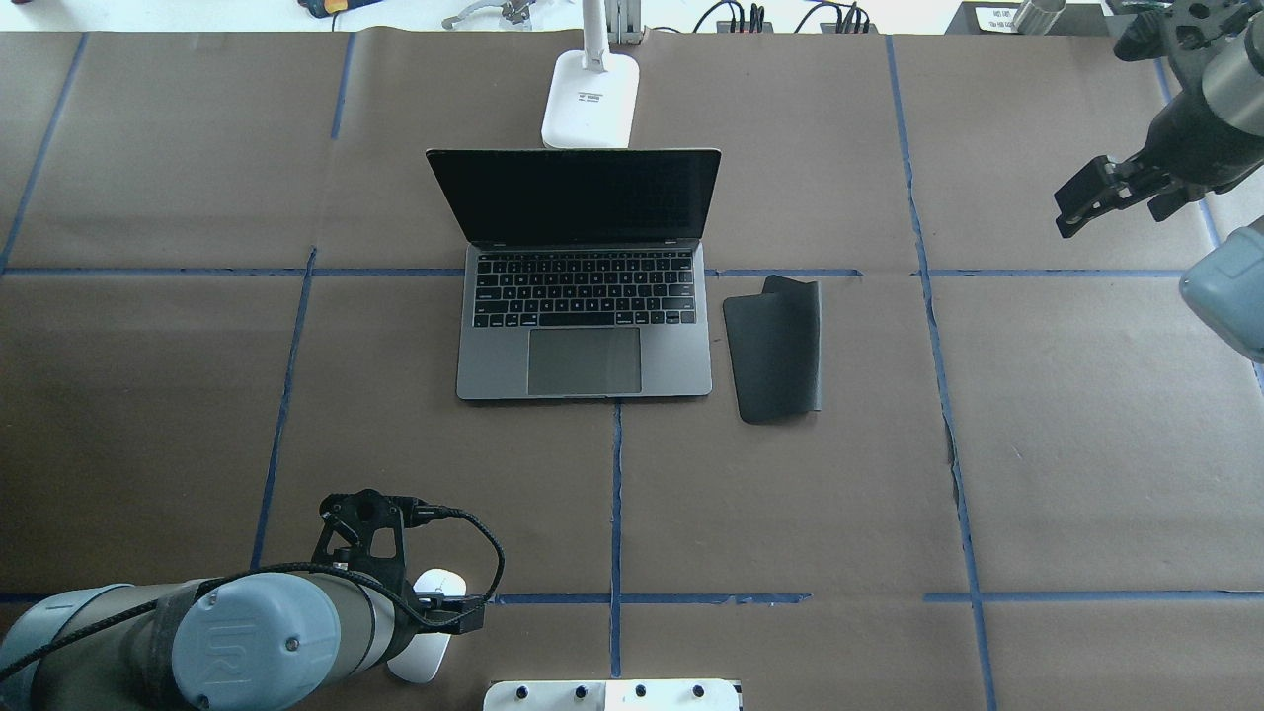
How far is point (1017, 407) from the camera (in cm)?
83.5
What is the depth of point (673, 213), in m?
0.91
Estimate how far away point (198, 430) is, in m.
0.82
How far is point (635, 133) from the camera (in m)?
0.98
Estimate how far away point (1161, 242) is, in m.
0.93
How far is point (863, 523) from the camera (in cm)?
78.9
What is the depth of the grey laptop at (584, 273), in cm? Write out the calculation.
Edge pixels: (463, 273), (704, 273)
Physical span ≈ 31.1 cm
Span in pixels = 704 - 463 = 241 px
Focal length ≈ 690 px
Depth = focal length · physical span / span in pixels = 690 · 31.1 / 241 = 89.0 cm
